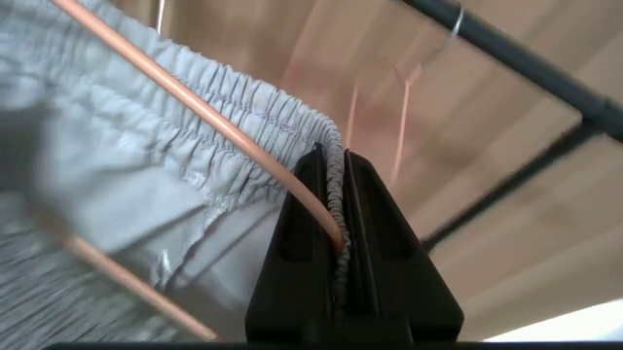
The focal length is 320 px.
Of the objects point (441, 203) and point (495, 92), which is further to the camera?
point (441, 203)

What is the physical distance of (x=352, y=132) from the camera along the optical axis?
0.765 meters

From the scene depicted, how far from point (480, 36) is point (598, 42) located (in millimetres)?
438

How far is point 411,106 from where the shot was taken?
688 mm

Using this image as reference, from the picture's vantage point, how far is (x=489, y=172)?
795 millimetres

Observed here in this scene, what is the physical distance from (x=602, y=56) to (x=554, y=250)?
494mm

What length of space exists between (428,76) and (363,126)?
0.184 meters

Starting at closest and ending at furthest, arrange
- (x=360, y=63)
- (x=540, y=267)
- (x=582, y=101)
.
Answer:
1. (x=582, y=101)
2. (x=360, y=63)
3. (x=540, y=267)

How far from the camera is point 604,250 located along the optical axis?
754mm

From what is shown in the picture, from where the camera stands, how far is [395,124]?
2.406 feet

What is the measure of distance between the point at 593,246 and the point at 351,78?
71.6 centimetres

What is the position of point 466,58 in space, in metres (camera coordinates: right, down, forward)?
(0.296, -0.220, 0.595)

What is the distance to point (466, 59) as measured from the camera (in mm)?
597

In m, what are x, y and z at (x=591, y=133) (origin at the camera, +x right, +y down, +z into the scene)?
(0.279, -0.041, 0.311)

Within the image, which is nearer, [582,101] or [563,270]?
[582,101]

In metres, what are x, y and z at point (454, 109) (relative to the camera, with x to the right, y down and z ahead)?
(0.309, -0.141, 0.678)

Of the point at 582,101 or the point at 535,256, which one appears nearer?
the point at 582,101

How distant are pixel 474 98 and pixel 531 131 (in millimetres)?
166

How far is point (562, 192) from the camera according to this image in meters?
0.722

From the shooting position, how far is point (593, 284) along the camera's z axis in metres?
0.825

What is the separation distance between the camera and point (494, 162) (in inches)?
30.47

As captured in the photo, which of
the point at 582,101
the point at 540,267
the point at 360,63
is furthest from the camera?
the point at 540,267

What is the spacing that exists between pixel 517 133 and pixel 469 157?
111mm
